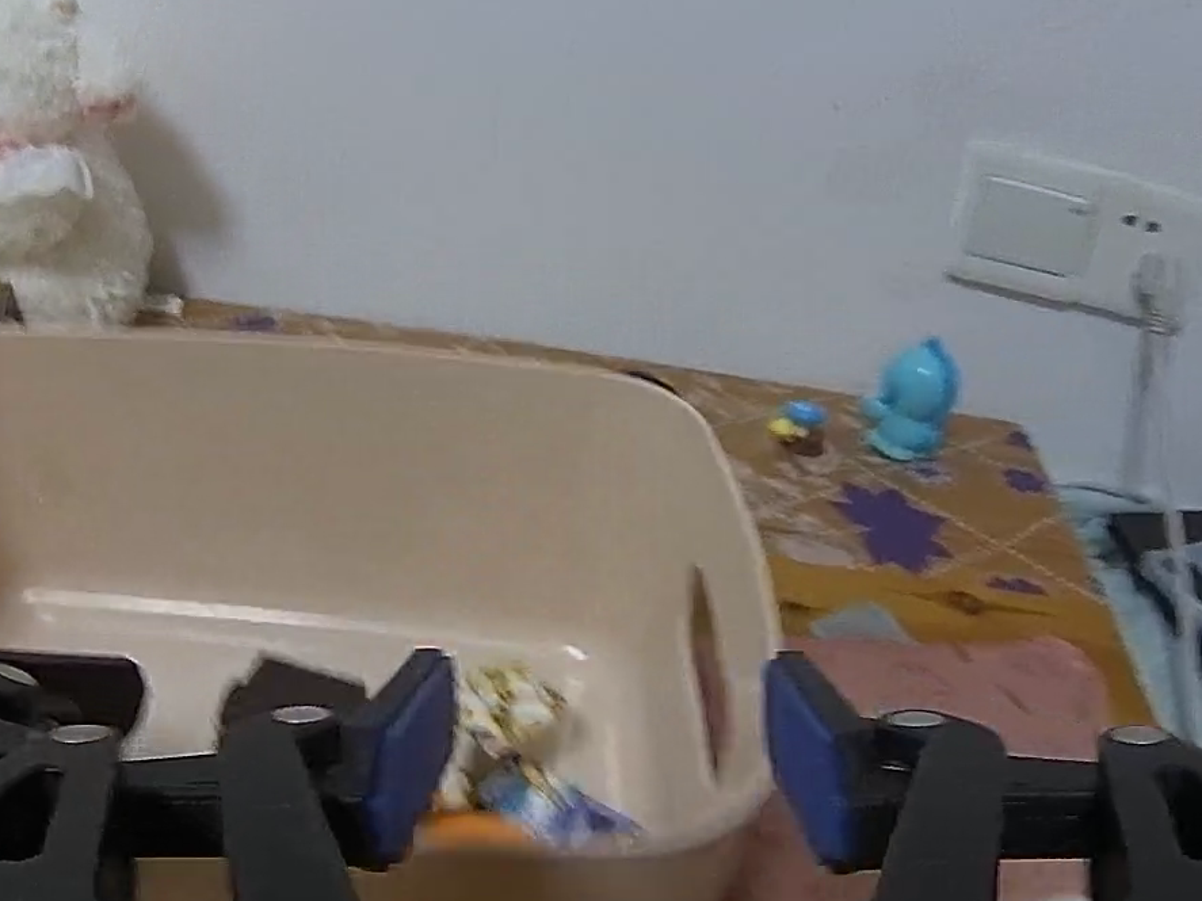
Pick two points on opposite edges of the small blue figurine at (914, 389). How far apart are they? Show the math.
Physical size ≈ 7.2 cm
Edge pixels: (890, 459), (932, 339)
Size in pixels = sqrt((932 - 890)^2 + (459 - 339)^2) = 127 px
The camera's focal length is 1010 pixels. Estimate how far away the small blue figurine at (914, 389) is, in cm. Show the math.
Distance = focal length * physical size / size in pixels = 1010 * 7.2 / 127 = 57.3 cm
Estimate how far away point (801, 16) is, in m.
0.530
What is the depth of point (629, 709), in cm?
34.5
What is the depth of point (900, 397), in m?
0.548
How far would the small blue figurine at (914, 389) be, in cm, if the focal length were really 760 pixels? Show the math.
Distance = focal length * physical size / size in pixels = 760 * 7.2 / 127 = 43.1 cm
